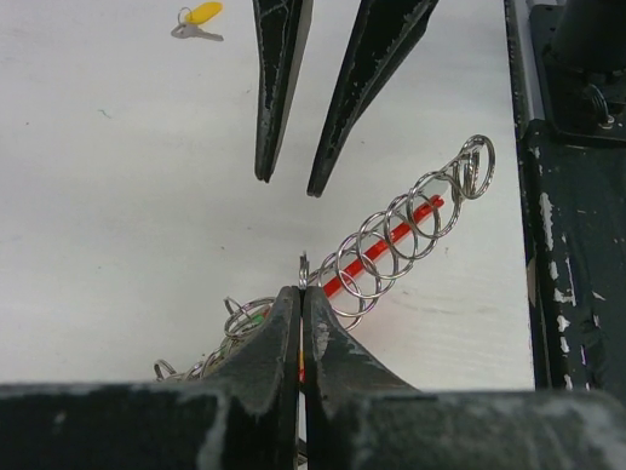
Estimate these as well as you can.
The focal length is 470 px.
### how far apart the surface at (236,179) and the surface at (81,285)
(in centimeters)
Around 11.4 centimeters.

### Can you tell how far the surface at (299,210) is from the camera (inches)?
11.6 inches.

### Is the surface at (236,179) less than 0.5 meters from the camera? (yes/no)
Yes

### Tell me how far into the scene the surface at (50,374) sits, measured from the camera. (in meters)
The camera is 0.227 meters from the surface at (50,374).

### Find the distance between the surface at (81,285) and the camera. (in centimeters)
That's 26.0 centimeters.

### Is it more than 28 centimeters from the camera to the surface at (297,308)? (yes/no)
No

